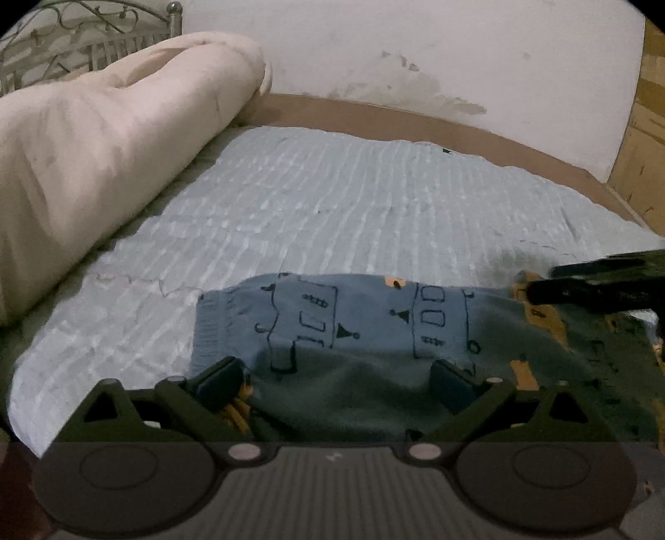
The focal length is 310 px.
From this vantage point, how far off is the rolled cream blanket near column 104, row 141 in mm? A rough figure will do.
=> I'd estimate 206 millimeters.
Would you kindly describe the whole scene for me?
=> A blue-grey garment with dark line drawings and orange-yellow patches is spread out on a bed, with black gripper parts in the foreground and another at the right edge. A thick cream blanket lies rolled up on the left, near a metal frame with curved bars. Behind the bed is a white wall with some worn, stained patches.
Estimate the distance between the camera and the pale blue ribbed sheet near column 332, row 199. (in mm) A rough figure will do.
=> 340 millimeters.
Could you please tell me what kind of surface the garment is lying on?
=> It is lying on a bed covered with a pale, ribbed sheet.
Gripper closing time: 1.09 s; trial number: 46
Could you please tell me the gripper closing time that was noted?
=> The noted gripper closing time is 1.09 s.
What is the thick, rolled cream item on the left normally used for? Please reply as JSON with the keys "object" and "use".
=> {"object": "rolled blanket", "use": "keeping a person warm in bed"}
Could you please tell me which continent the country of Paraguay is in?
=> South America
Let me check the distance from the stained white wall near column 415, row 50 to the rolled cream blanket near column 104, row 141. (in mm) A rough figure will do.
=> About 1242 millimeters, straight-line.
